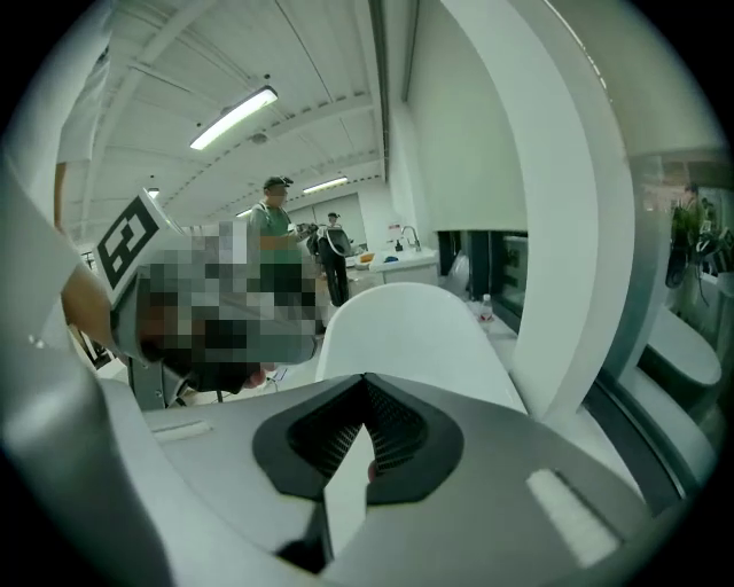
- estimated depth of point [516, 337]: 73 centimeters
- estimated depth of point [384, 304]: 107 centimeters
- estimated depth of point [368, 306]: 105 centimeters
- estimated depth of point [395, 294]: 108 centimeters
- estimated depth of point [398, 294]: 108 centimeters
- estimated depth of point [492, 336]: 81 centimeters
